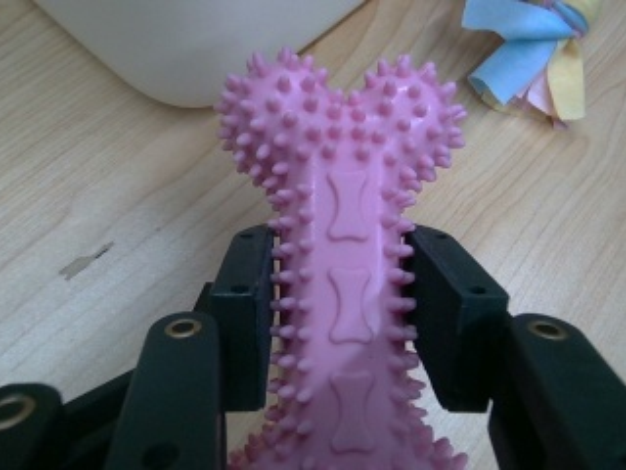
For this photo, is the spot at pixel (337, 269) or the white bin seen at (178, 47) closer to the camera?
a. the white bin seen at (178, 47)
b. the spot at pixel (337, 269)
b

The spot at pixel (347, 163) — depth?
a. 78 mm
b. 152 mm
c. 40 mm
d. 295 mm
a

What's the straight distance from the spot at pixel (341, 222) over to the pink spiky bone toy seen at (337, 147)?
14 mm

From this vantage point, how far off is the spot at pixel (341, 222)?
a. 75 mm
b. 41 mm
a

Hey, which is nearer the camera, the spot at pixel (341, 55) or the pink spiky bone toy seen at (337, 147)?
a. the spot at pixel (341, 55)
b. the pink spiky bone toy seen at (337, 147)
b

